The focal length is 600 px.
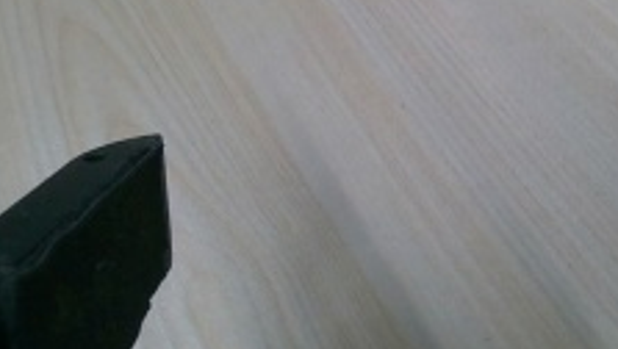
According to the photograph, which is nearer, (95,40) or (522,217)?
(522,217)

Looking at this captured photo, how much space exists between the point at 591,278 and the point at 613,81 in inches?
2.07

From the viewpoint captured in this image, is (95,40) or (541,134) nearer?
(541,134)

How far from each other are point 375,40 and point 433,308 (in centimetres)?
7.6

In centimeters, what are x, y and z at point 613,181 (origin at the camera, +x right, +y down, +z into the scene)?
(7.4, 0.2, 13.9)

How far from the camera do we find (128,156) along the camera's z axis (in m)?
0.089

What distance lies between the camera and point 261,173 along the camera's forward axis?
6.31 inches

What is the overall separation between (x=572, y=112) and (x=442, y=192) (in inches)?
1.58

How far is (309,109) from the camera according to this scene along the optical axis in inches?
6.47

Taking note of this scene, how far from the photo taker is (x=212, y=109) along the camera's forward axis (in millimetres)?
171

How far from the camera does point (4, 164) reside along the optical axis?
7.00 inches

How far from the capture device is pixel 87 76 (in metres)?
0.184

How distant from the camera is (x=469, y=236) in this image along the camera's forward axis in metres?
0.142

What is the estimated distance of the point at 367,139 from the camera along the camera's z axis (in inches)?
6.19

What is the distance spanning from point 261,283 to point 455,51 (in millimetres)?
80

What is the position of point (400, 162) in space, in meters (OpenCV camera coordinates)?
(0.024, -0.003, 0.153)

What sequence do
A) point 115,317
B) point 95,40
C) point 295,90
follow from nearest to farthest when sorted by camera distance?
point 115,317 < point 295,90 < point 95,40

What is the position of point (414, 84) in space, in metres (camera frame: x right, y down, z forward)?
(0.029, -0.024, 0.161)

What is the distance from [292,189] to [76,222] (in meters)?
0.086

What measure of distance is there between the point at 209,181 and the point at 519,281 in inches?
3.22

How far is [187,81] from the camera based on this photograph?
6.93 inches

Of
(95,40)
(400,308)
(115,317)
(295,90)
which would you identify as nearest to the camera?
(115,317)

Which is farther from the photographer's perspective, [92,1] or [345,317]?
[92,1]
